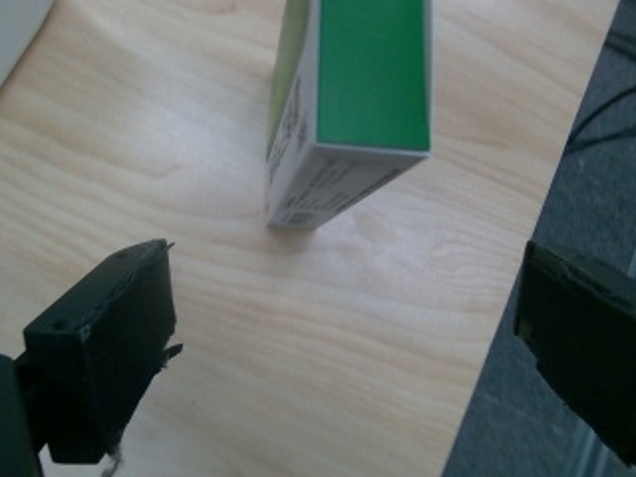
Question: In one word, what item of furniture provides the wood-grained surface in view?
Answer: Table

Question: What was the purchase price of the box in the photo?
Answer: The purchase price cannot be determined from the photo.

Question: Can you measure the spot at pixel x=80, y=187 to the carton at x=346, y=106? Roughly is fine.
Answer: 7 in.

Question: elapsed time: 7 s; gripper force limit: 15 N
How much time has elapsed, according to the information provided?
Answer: 7 seconds

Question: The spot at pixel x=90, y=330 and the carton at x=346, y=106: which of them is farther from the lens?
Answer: The carton at x=346, y=106.

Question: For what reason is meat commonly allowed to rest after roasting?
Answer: Resting allows the juices to redistribute, so that less liquid is lost when the meat is carved.

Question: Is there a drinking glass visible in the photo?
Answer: No, there is not.

